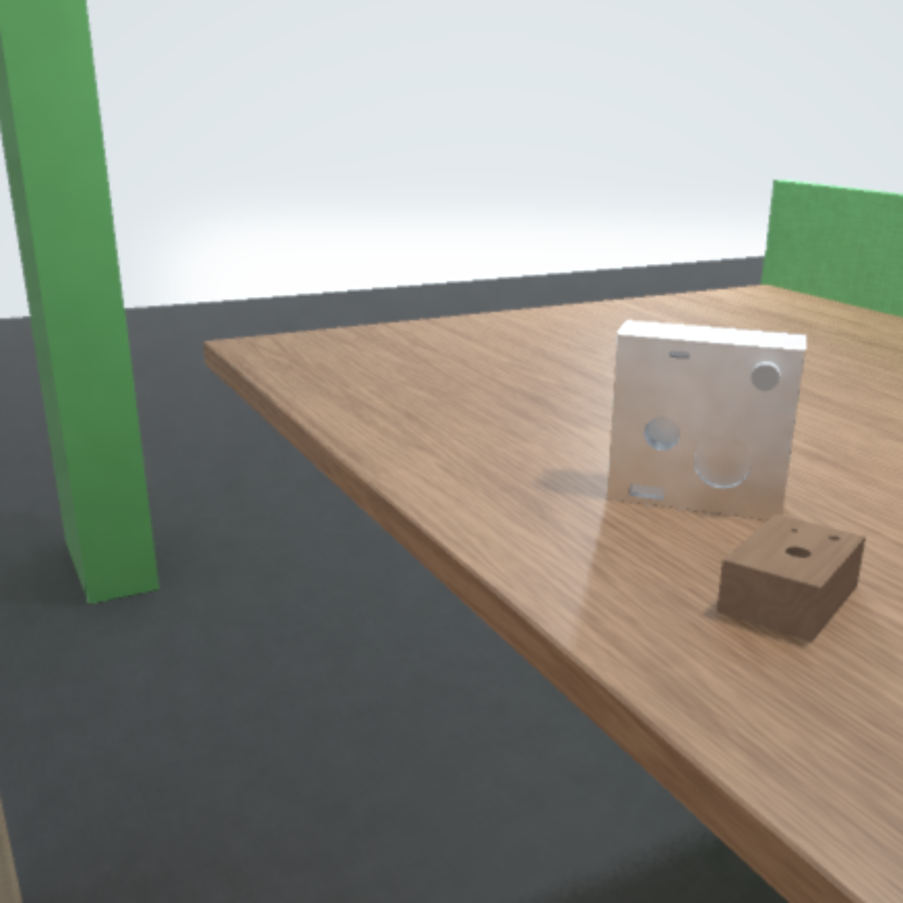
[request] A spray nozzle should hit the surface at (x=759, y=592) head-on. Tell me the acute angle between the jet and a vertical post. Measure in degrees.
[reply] 90
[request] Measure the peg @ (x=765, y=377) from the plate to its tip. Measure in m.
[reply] 0.008
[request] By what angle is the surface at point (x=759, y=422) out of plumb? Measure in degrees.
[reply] 0
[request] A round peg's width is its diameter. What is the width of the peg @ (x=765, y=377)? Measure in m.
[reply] 0.019
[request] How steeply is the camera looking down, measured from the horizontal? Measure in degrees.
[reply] 20
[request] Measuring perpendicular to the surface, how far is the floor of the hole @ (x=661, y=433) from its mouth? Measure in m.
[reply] 0.017
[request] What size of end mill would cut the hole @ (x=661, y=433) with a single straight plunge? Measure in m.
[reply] 0.026
